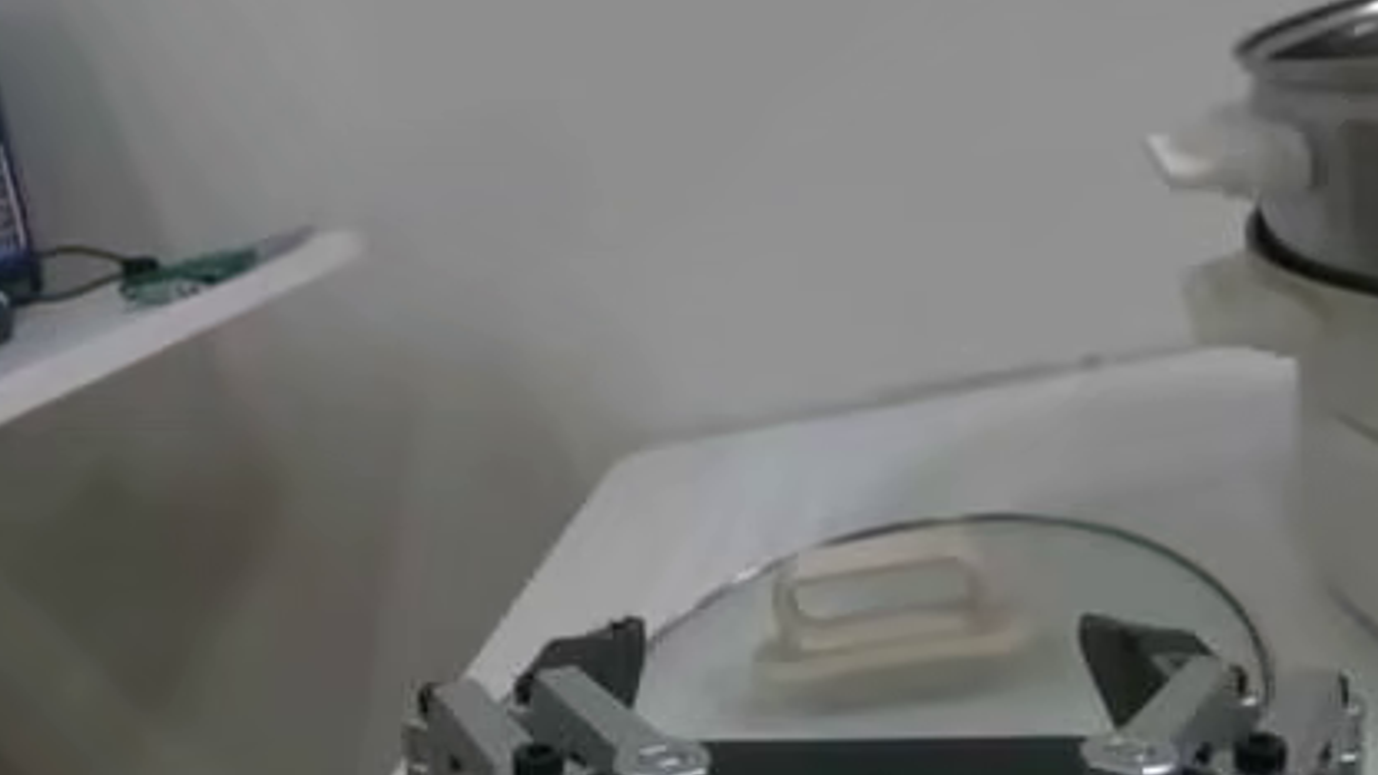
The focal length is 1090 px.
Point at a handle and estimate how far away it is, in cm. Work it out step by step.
Pixel: (1237, 154)
Endpoints: (1147, 150), (1306, 150)
Apparent span = 1306 - 1147 = 159 px
Physical span ≈ 5.9 cm
Depth = focal length * physical span / apparent span = 1090 * 5.9 / 159 = 40.4 cm
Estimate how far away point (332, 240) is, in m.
0.670
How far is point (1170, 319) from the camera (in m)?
0.732
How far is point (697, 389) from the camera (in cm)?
80.0
